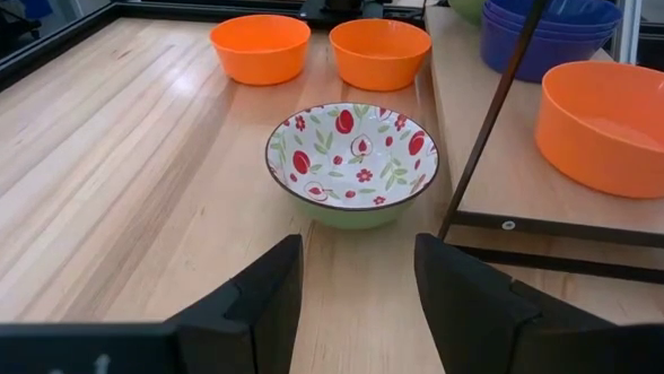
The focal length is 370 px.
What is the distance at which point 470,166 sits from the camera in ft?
0.681

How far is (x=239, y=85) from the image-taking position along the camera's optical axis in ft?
1.423

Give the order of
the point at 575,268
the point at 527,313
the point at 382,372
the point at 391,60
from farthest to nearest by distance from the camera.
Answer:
1. the point at 391,60
2. the point at 575,268
3. the point at 382,372
4. the point at 527,313

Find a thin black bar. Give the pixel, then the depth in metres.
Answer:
(482, 130), 0.192 metres

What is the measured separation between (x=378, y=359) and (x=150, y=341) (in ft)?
0.641

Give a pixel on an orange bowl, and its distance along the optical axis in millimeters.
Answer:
(619, 125), 289 millimeters

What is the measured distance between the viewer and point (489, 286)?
72 millimetres

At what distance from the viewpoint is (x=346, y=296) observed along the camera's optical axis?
0.770 ft

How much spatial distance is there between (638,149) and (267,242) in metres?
0.232

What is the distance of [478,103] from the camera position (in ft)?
1.076

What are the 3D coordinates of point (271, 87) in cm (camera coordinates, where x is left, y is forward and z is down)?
(7.1, 43.0, -11.7)

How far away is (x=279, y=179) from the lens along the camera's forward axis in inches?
9.35

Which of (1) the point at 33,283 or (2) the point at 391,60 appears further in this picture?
(2) the point at 391,60

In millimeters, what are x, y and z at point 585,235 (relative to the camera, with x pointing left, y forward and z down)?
(-157, 226, 30)

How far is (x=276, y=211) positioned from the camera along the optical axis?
28.6 centimetres

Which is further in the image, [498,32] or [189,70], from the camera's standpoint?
[189,70]

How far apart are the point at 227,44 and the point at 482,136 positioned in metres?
0.369

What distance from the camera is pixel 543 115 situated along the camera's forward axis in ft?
0.826

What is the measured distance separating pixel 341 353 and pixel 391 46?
15.15 inches
